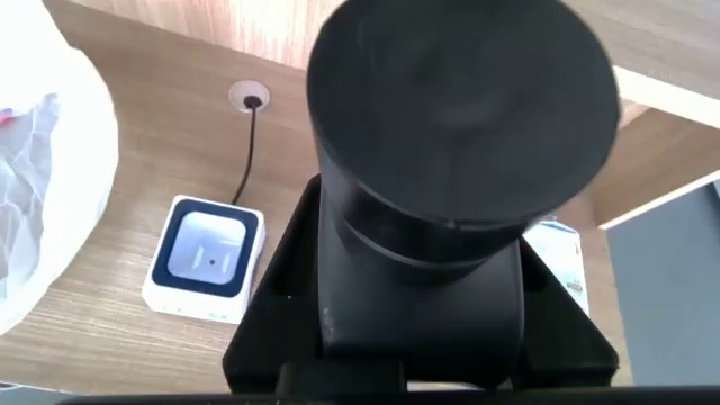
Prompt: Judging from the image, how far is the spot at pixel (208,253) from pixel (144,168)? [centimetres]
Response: 16.2

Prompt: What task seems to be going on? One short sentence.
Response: A gripper seems to be holding or moving a black cylindrical object above a wooden surface.

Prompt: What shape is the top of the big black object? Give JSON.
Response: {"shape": "round"}

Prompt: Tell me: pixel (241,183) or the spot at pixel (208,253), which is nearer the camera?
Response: spot at pixel (208,253)

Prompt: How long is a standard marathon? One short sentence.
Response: A standard marathon is about 42.2 kilometres long.

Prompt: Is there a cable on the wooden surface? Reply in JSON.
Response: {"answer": "yes"}

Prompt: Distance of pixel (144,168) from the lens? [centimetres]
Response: 45.4

